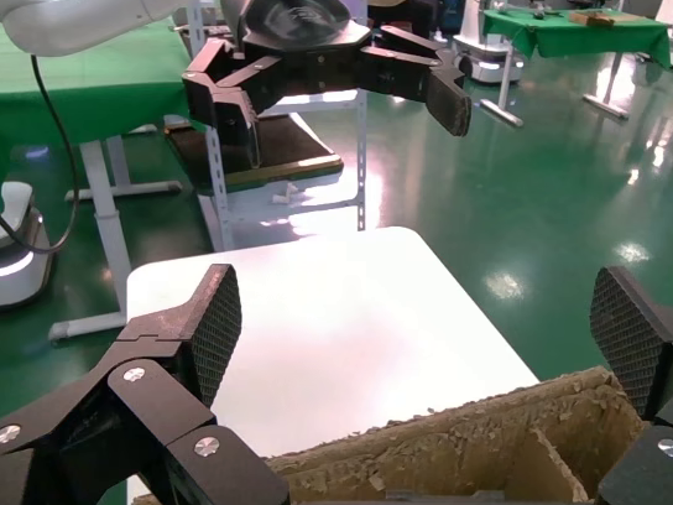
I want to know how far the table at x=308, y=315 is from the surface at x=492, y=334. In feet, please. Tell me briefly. They're about 1.1 feet apart.
